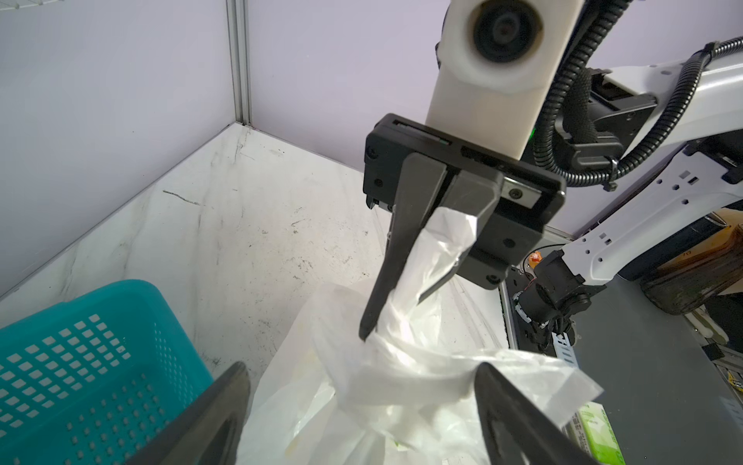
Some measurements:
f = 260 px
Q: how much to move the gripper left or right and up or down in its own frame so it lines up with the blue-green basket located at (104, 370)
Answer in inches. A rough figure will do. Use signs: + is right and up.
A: [-11, -7]
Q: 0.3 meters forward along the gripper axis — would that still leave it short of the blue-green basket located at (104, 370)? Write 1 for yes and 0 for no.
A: 0
